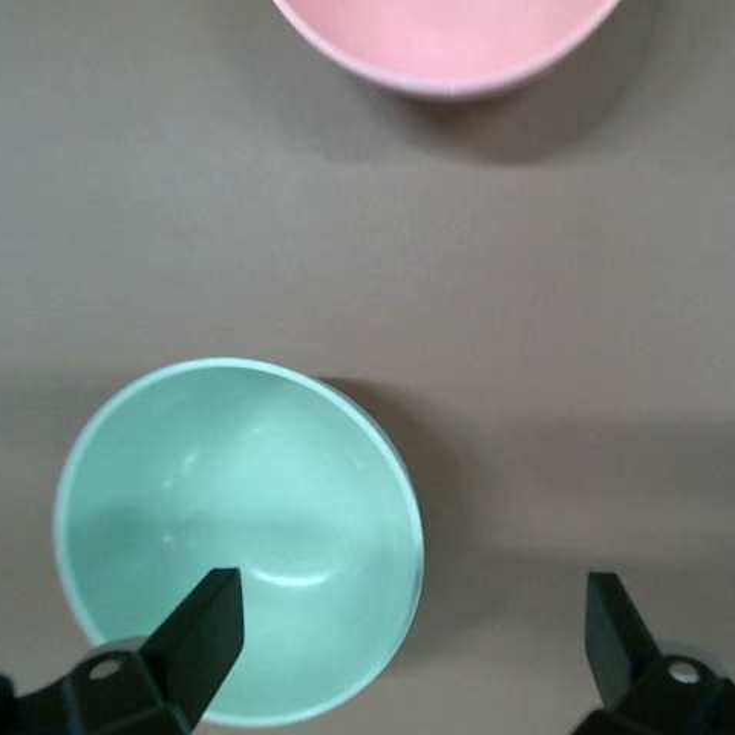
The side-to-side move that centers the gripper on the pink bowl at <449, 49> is 8 mm right.
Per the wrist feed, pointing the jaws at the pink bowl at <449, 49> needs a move up.
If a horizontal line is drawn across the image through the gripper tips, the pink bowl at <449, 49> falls above it.
